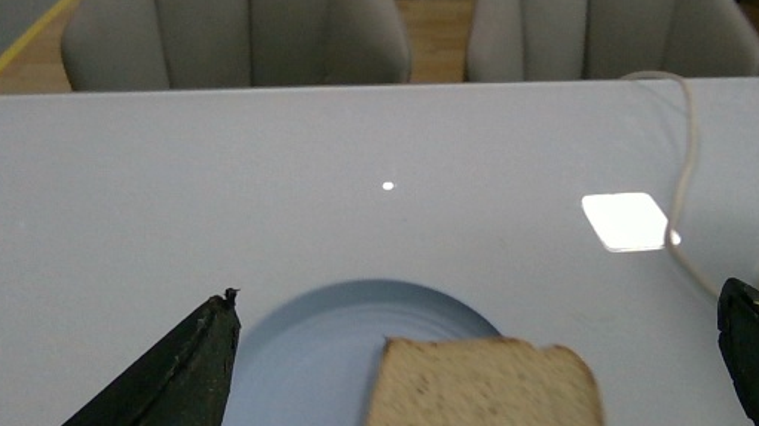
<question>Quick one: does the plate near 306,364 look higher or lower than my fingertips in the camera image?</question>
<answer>Lower</answer>
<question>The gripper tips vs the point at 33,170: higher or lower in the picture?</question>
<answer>Lower</answer>
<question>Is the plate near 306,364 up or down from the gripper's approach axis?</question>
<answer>Down</answer>
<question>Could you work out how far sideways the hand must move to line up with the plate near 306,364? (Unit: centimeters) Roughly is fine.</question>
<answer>Left by 8 cm</answer>
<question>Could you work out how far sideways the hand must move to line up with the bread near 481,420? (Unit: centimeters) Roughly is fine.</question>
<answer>Right by 3 cm</answer>
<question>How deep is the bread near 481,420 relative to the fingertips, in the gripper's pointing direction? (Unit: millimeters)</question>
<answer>139 mm</answer>
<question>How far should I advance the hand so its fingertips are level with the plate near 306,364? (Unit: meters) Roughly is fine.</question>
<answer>0.20 m</answer>
